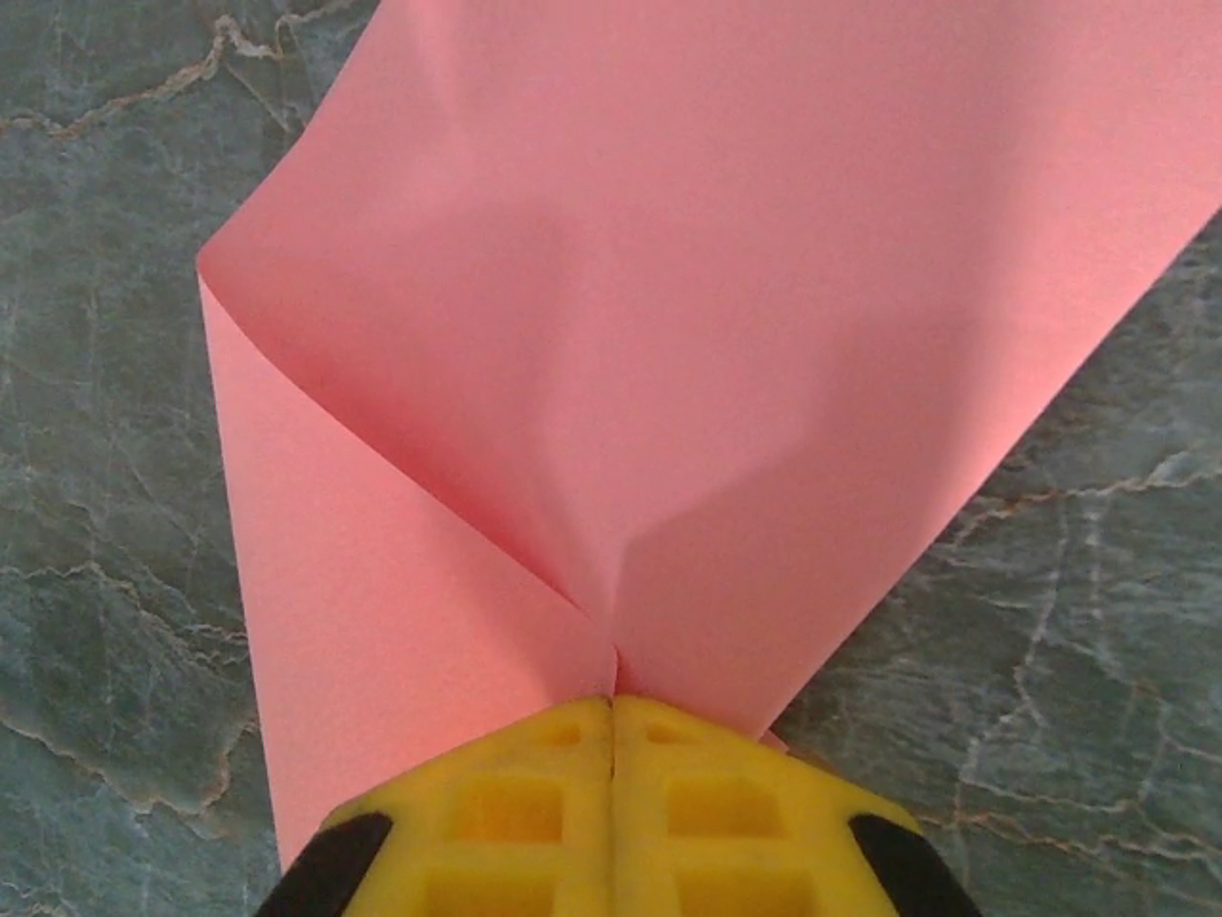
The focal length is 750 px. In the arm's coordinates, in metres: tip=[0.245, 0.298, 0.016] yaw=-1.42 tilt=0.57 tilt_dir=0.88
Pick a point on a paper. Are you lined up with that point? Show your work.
Paper: pixel (669, 287)
Going straight down, the gripper lands at: (624, 730)
Offset right in the image ≈ 0.006 m
Offset up in the image ≈ 0.055 m
Image right, in the arm's axes = (cos(yaw), sin(yaw)) = (cos(-1.42), sin(-1.42)) = (0.150, -0.989)
Image up, in the arm's axes = (-sin(yaw), cos(yaw)) = (0.989, 0.150)
Move = offset right · image right + offset up · image up = 0.006 · (0.150, -0.989) + 0.055 · (0.989, 0.150) = (0.055, 0.002) m
Goal = tip + move = (0.245, 0.298) + (0.055, 0.002) = (0.300, 0.300) m
Distance to move = √(0.055² + 0.002²) = 0.055 m
Lined up (within 0.02 m)? 0.055 ≥ 0.02, so no
